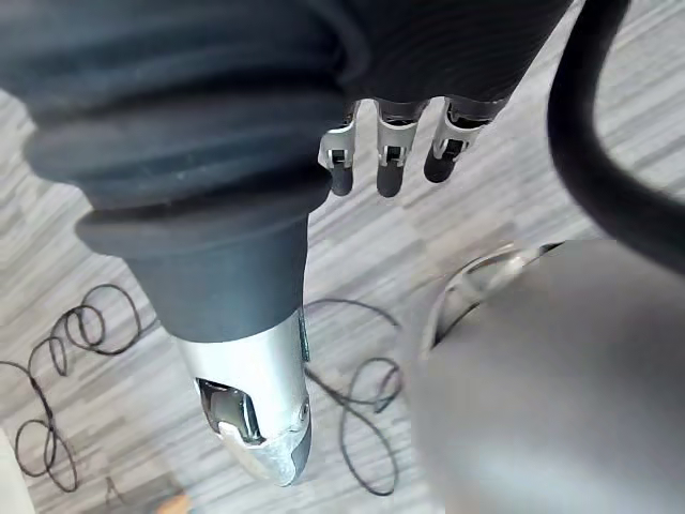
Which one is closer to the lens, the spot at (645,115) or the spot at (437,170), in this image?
The spot at (437,170) is in front.
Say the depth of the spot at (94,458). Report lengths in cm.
Estimated at 88.0 centimetres.
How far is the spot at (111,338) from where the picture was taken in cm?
It's 89.0 centimetres away.
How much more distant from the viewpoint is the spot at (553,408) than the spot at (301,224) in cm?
My estimate is 11.4 centimetres.
